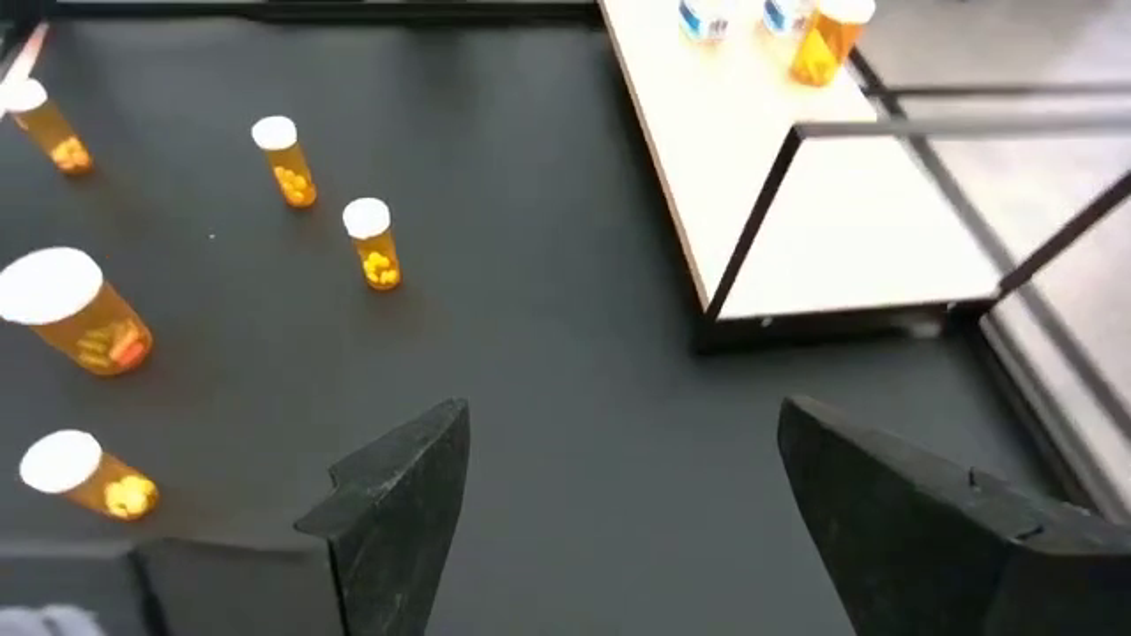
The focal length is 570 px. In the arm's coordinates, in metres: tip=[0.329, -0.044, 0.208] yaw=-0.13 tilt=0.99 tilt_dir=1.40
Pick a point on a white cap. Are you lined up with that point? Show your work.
White cap: pixel (53, 280)
Spot straight below the gripper: (563, 610)
Error right in the picture: about -0.270 m
Error up in the picture: about 0.140 m
Picture right, in the arm's axes = (cos(yaw), sin(yaw)) = (cos(-0.13), sin(-0.13)) = (0.992, -0.130)
Picture up, in the arm's axes = (-sin(yaw), cos(yaw)) = (0.130, 0.992)
Move = error right * picture right + error up * picture up = -0.270 * (0.992, -0.130) + 0.140 * (0.130, 0.992) = (-0.250, 0.174) m
New position = tip + move = (0.329, -0.044) + (-0.250, 0.174) = (0.079, 0.130) m
Distance to move = sqrt((-0.250)^2 + 0.174^2) = 0.305 m
Lined up (within 0.02 m)? 0.305 >= 0.02, so no
